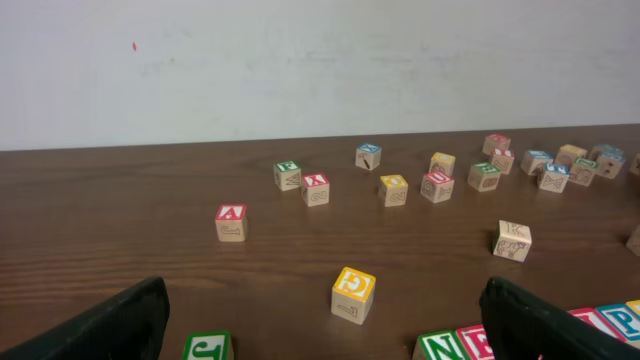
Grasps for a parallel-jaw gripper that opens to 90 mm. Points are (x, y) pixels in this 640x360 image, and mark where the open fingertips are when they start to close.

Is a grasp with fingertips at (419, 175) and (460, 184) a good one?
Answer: No

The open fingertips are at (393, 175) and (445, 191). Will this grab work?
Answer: No

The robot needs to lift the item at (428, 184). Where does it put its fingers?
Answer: [[408, 183], [465, 200]]

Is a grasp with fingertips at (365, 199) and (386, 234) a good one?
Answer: No

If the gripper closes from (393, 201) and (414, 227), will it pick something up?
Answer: No

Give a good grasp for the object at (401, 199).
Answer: [[373, 197], [410, 194]]

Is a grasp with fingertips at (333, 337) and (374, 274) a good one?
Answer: Yes

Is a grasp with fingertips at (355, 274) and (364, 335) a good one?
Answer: Yes

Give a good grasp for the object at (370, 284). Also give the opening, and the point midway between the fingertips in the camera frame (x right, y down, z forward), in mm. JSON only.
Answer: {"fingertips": [[326, 291], [381, 313]], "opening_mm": 53, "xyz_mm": [28, 108, 290]}

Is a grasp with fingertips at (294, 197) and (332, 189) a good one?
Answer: Yes

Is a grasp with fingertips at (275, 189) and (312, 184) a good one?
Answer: No

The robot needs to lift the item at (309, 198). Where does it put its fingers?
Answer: [[295, 199], [333, 192]]

